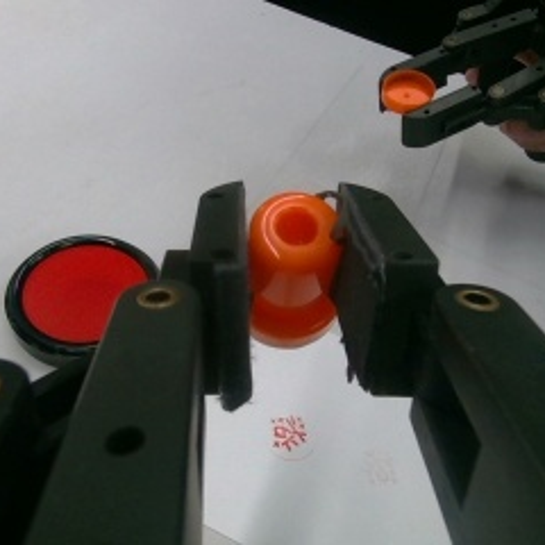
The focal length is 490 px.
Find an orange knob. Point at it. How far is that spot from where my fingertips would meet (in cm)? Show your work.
Where the fingertips would meet: at (278, 251), depth: about 10.8 cm
Orange knob: at (294, 253), depth: about 9.7 cm
Ahead = object depth - fingertip depth = 9.7 - 10.8 = -1.1 cm
Right of the fingertips: about 0.3 cm
Down from the fingertips: about 0.1 cm
Distance = sqrt(ahead^2 + right^2 + down^2) = sqrt((-1.1)^2 + 0.3^2 + 0.1^2) = 1.1 cm
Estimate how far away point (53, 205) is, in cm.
26.8
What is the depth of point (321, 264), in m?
0.10
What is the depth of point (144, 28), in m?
0.41
